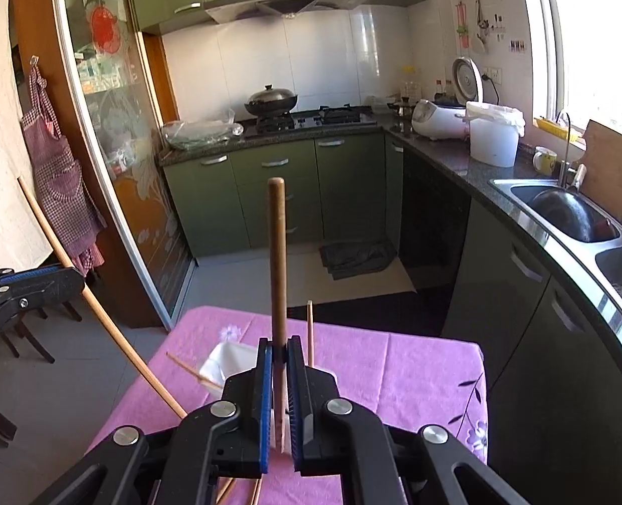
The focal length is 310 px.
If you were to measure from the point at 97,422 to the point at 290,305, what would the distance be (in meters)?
1.185

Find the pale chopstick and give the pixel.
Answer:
[51,238]

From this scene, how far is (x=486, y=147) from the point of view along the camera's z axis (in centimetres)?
98.2

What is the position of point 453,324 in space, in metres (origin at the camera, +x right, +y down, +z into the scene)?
(0.574, 0.272, 1.113)

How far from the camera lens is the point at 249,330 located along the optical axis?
558mm

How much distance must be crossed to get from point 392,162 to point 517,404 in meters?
1.307

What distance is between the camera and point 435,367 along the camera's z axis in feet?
1.482

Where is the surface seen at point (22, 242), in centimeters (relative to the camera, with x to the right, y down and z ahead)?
(-110.7, -6.5, 80.6)

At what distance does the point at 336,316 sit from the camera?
1523 millimetres

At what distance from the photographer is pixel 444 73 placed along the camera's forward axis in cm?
151.8

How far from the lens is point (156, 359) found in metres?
0.506

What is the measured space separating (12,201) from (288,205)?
1455mm

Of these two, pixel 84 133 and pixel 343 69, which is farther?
pixel 343 69

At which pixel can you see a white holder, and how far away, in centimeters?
(227, 359), 33.2 centimeters

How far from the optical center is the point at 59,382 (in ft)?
3.917

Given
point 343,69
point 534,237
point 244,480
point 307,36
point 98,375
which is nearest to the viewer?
point 244,480

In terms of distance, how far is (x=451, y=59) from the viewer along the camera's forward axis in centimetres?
142.1

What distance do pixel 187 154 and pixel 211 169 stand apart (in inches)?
6.65

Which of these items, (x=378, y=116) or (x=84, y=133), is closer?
(x=84, y=133)
